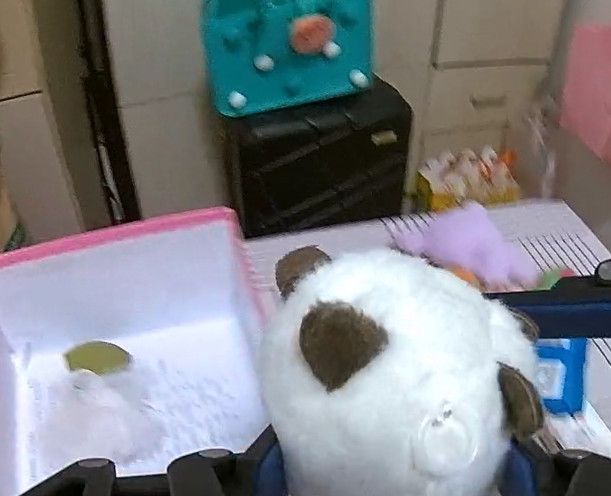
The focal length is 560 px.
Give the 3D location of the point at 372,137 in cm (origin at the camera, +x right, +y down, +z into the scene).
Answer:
(12.2, -20.9, 102.4)

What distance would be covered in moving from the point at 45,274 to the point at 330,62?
71.8 centimetres

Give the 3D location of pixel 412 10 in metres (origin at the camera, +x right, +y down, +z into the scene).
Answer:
(0.214, -0.518, 1.108)

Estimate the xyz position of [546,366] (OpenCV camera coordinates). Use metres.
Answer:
(0.169, 0.083, 0.360)

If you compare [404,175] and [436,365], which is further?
[404,175]

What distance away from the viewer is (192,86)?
3.566 ft

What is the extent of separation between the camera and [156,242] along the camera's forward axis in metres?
0.38

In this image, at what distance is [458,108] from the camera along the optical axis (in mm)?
1317

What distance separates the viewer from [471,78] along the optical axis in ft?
4.15

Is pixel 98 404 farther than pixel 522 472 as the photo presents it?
Yes

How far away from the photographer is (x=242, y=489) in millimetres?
106

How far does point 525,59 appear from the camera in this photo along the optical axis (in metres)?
1.26

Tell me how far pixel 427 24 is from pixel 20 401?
3.565 feet

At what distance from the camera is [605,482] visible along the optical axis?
8.2 cm

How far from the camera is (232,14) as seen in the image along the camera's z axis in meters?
0.85

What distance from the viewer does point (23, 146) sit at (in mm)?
1159

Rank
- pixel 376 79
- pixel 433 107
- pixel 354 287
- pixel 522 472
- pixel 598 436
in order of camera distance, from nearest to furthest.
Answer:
pixel 522 472
pixel 354 287
pixel 598 436
pixel 376 79
pixel 433 107

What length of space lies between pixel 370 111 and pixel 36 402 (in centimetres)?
79.7

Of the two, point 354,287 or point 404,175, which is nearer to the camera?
point 354,287

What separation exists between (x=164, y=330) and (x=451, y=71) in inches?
40.82

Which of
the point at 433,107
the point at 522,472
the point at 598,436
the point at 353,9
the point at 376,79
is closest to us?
the point at 522,472

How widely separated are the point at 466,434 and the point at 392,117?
95.7cm

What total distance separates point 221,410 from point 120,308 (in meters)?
0.11
